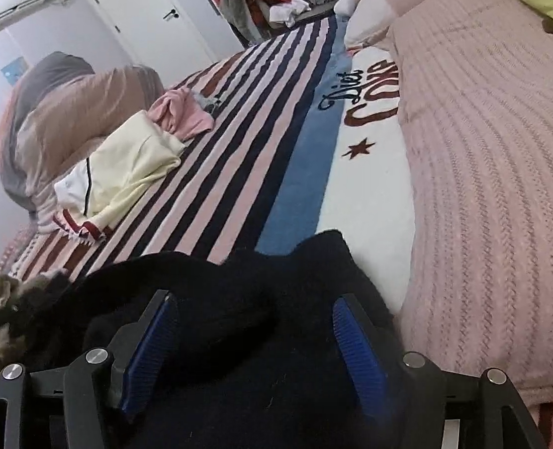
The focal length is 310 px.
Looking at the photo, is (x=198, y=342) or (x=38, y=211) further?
(x=38, y=211)

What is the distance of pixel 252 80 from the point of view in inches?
30.70

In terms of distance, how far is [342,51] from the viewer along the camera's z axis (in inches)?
24.76

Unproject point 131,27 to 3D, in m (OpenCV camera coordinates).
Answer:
(-1.599, -2.239, 2.642)

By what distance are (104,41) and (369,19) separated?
3387mm

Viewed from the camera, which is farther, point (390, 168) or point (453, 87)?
point (390, 168)

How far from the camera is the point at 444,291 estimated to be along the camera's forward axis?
137 millimetres

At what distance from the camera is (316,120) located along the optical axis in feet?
1.496

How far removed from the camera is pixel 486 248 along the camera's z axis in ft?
0.405

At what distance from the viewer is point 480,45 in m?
0.251

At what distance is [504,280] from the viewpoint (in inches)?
4.27

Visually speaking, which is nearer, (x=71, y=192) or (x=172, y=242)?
(x=172, y=242)

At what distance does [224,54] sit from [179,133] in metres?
2.676

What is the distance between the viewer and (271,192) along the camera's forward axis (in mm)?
384

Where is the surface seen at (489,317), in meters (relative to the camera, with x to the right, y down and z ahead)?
(0.097, 0.042, 0.108)

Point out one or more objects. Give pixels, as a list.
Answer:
- pink quilt (532, 189)

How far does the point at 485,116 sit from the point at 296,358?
22.3cm

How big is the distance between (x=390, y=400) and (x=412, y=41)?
0.473m
